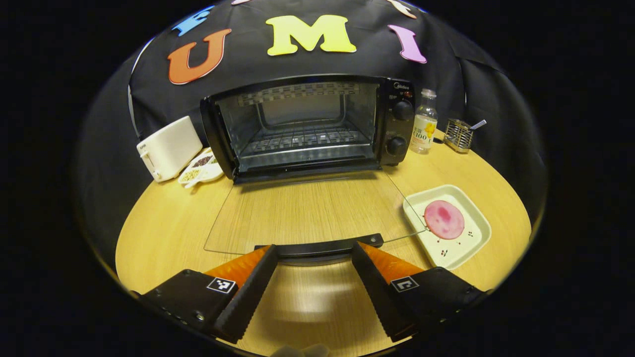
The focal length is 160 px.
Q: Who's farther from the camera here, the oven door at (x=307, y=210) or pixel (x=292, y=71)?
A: Pixel (x=292, y=71).
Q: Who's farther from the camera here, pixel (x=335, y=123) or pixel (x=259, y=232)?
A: Pixel (x=335, y=123).
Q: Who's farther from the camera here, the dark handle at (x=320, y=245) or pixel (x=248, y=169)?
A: Pixel (x=248, y=169).
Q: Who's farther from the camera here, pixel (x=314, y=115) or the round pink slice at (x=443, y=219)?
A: Pixel (x=314, y=115).
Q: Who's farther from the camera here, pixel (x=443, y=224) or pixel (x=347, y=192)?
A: Pixel (x=347, y=192).
